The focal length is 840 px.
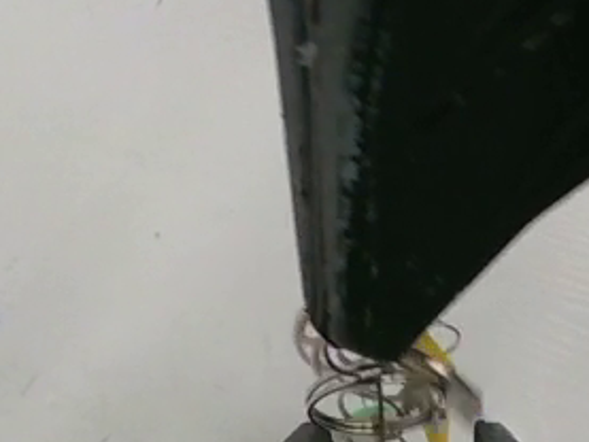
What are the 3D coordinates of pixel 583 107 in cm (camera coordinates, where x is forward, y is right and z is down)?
(9.9, 3.5, -1.4)

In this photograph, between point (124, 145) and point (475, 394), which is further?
point (124, 145)

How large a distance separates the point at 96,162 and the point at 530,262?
21.0 cm

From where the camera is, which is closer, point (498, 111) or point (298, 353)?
point (498, 111)

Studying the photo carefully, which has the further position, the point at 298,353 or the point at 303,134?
the point at 298,353

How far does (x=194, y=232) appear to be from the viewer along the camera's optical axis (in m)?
0.386

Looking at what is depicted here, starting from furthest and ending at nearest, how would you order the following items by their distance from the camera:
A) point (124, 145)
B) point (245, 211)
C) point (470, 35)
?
point (124, 145) → point (245, 211) → point (470, 35)

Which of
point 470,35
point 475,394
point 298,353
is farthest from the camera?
point 298,353

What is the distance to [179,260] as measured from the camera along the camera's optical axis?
37.8 centimetres

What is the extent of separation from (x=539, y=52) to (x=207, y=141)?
1.101ft

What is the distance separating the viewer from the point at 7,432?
33.8cm

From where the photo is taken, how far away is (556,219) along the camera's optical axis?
36.4cm

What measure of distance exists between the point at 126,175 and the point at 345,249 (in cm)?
32.2

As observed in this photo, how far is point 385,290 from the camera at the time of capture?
107mm

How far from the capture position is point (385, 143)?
9.2 cm

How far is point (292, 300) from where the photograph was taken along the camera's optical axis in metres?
0.356

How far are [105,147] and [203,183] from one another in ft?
0.184

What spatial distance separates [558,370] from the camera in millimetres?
319

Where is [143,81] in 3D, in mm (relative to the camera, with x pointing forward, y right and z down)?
(451, -75, -69)

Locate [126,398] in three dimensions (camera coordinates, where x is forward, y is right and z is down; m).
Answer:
(0.339, -0.067, 0.071)

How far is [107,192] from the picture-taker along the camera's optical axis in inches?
16.07

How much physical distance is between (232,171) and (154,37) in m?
0.107

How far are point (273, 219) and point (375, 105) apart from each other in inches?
11.63
